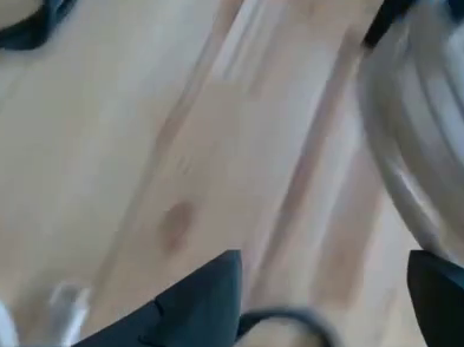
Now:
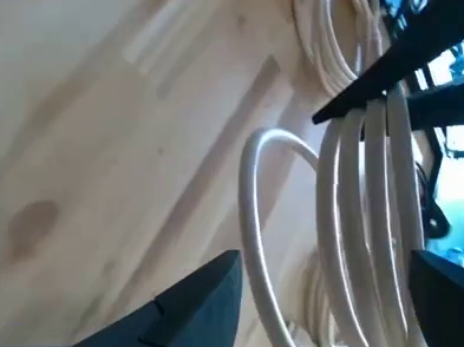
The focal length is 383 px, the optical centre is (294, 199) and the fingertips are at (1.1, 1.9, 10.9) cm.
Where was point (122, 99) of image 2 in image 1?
[221, 106]
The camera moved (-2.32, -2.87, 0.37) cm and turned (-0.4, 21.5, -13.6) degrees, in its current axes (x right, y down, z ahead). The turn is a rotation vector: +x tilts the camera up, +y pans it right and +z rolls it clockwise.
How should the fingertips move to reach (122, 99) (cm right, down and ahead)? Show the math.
Same point in image 1: (221, 106)
Lens distortion: small
With the camera's turn undone = (221, 106) rotated by (0.4, -21.5, 13.6) degrees = (84, 54)
Disparity in y = 54 - 99 = -45 px
Pixels from centre = 54 - 199 = -145 px
Depth = (focal length * move down - pixels from centre * move ahead) / disparity = (383 * (-2.87) - (-145) * 0.37) / (-45) = (-1099.21 - (-53.65)) / (-45) = -1045.56 / (-45) = 23.2 cm
Right of the camera = (x - centre x) * depth / focal length = (122 - 294) * 23.2 / 383 = -10.4 cm
Down from the camera = (y - centre y) * depth / focal length = (99 - 199) * 23.2 / 383 = -6.1 cm
Offset = (right, down, depth) - fingertips = (-10.4, -6.1, 23.2) - (1.1, 1.9, 10.9) = (-11.5, -8.0, 12.3) cm
Is that point where the fingertips would close? no
